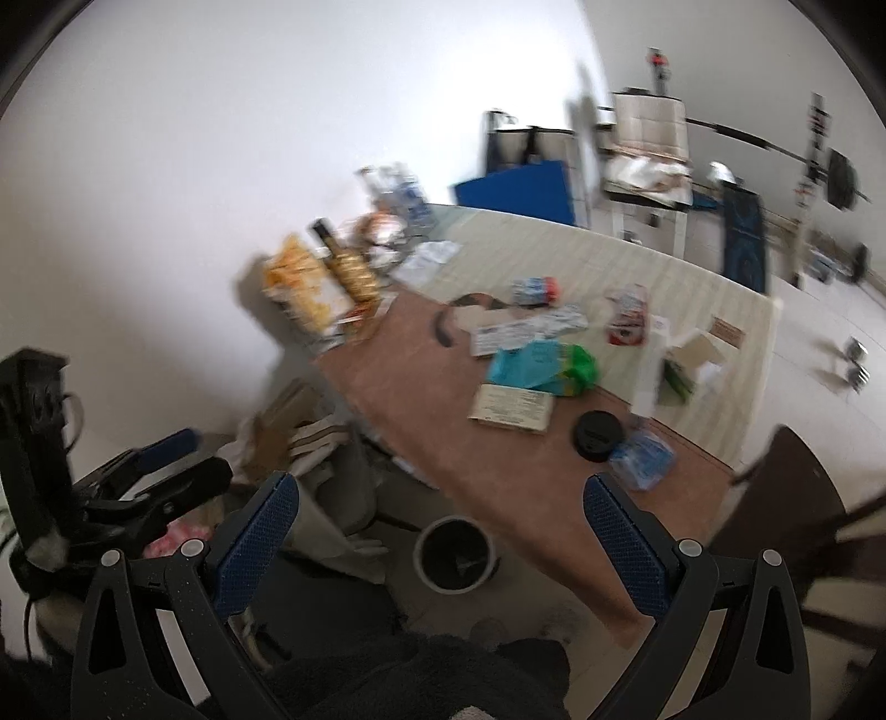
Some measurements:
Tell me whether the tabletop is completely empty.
No, it has many items.
The beige paper packet at (x=513, y=410) length?
143 mm.
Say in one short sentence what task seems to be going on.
Someone seems to be using grippers to tidy or sort items on a cluttered table.
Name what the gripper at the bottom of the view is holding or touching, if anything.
Nothing; its jaws are open.
